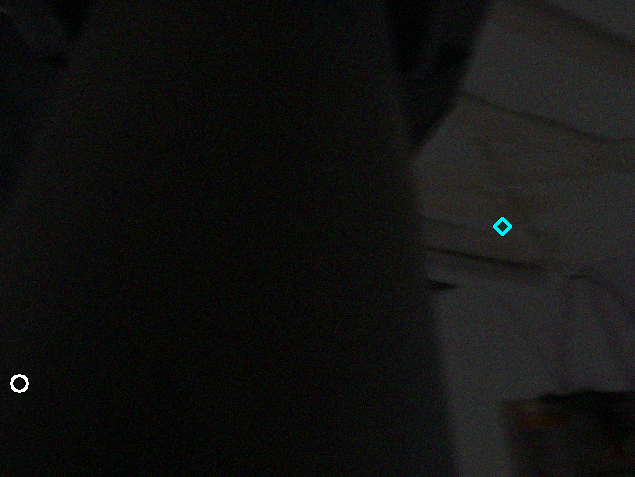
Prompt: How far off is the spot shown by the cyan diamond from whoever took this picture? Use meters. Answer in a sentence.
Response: The spot shown by the cyan diamond sits about 0.342 m away.

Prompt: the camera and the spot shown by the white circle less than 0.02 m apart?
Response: No.

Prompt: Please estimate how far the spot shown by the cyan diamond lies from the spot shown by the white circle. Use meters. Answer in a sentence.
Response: It comes to 0.358 m.

